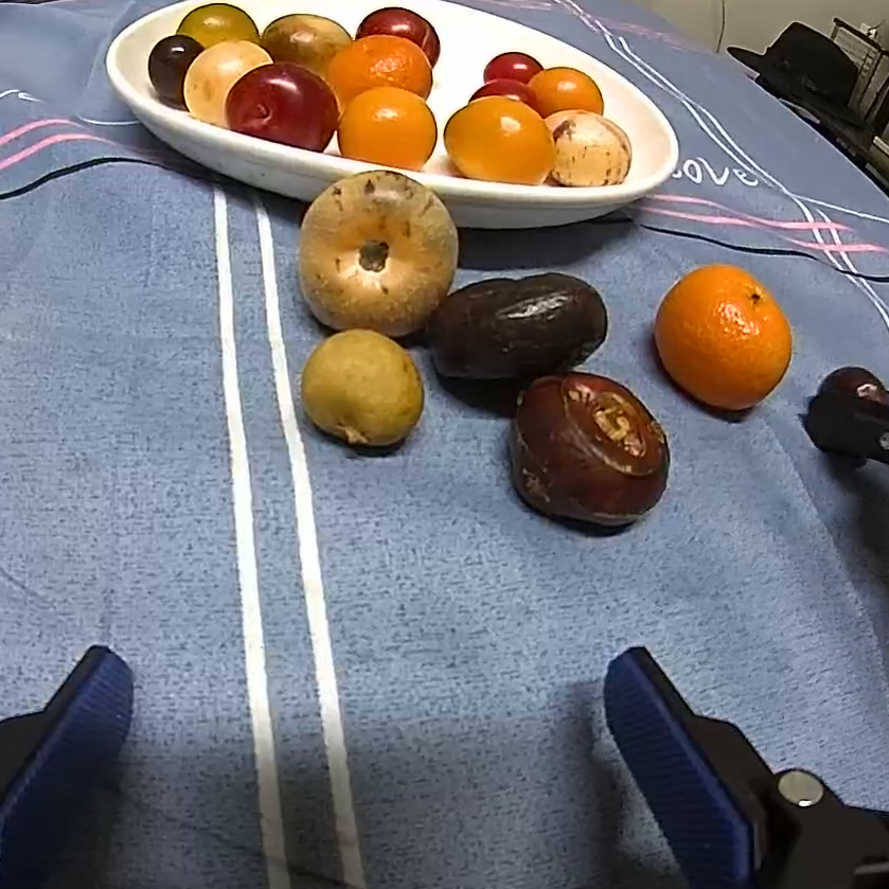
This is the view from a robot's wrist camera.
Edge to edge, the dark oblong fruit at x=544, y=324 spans 1 inch.
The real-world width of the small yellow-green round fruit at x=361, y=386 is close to 1 inch.
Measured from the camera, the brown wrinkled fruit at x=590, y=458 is 5 inches away.
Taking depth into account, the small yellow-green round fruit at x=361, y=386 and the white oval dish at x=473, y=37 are 12 inches apart.
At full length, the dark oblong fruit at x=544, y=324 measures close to 2 inches.
